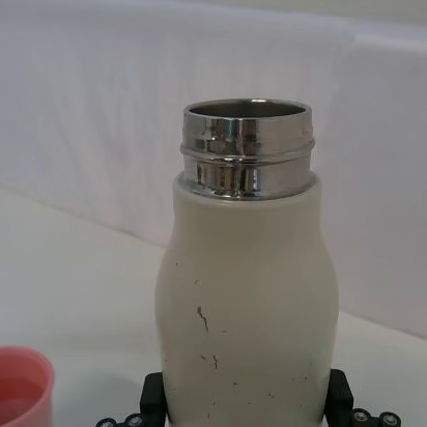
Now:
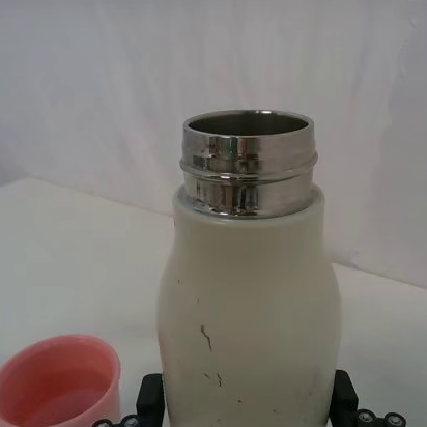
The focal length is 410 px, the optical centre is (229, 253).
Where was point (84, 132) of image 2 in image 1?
[39, 142]
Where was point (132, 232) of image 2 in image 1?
[80, 244]
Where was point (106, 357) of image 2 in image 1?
[41, 368]
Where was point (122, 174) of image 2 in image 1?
[75, 186]
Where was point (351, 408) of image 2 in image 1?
on the gripper
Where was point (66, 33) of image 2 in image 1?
[28, 46]
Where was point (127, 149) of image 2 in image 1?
[82, 163]
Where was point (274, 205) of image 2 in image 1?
moved
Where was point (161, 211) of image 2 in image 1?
[110, 225]
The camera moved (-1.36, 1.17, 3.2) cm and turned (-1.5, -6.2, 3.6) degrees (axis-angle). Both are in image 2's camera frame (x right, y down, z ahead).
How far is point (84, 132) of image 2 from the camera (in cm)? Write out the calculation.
In image 1: (39, 142)
Lens distortion: small
Without the rotation = (39, 142) rotated by (1.5, 6.2, -3.6) degrees = (83, 146)
Shift in y = 146 - 132 = 14 px
Pixels from centre = 146 - 253 = -107 px
Depth = (focal length * move down - pixels from centre * move ahead) / shift = (410 * 1.17 - (-107) * 3.2) / 14 = (479.7 - (-342.4)) / 14 = 822.1 / 14 = 58.7 cm
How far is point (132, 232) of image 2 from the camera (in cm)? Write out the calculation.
In image 1: (80, 244)
Lens distortion: small
Without the rotation = (80, 244) rotated by (1.5, 6.2, -3.6) degrees = (128, 241)
Shift in y = 241 - 232 = 9 px, too small to triangulate
Estimated depth: about 56.1 cm
